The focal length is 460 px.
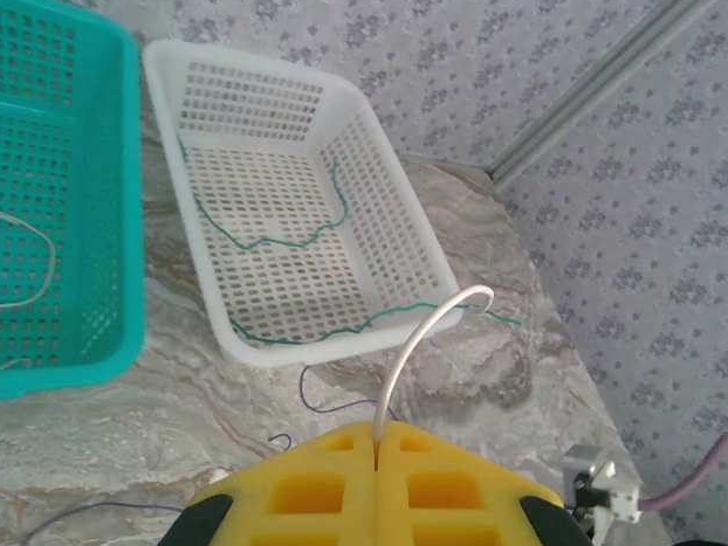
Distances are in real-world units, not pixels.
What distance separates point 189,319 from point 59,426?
0.13 metres

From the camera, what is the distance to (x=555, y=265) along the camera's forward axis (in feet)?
2.74

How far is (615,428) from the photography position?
2.230 ft

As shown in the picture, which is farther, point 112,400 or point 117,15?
point 117,15

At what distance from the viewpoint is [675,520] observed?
67.6 cm

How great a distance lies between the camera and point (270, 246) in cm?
51.5

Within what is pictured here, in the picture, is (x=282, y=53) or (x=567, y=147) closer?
(x=282, y=53)

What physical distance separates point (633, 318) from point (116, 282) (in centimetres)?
73.1

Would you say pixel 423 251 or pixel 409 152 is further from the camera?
pixel 409 152

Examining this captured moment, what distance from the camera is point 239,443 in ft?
1.30

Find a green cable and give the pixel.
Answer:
(290, 244)

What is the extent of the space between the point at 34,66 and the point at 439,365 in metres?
0.52

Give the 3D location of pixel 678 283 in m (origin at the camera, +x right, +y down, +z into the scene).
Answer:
(0.469, 0.016, 0.673)

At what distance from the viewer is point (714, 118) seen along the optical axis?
0.63m

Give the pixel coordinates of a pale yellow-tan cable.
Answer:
(409, 347)

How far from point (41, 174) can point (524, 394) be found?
0.61 metres

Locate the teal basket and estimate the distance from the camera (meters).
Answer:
[59, 347], 0.361 meters

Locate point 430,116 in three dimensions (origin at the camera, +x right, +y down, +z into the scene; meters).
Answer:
(0.105, -0.248, 0.725)

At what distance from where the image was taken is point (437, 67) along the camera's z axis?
0.64 m

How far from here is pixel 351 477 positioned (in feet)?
0.23
